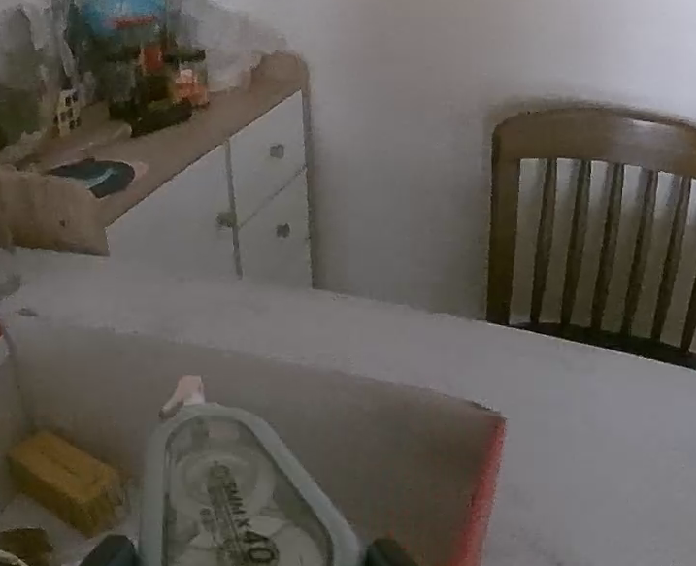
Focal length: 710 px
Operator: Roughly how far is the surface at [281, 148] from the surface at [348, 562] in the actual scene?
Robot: about 998 mm
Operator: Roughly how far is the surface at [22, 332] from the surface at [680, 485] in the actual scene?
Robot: about 402 mm
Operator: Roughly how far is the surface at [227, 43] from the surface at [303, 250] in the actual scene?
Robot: about 391 mm
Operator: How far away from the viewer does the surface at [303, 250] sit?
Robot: about 1282 mm
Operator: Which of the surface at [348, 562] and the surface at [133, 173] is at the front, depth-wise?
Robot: the surface at [348, 562]
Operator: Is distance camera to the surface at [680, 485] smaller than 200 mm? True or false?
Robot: false
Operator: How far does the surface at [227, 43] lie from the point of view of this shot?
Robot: about 1092 mm
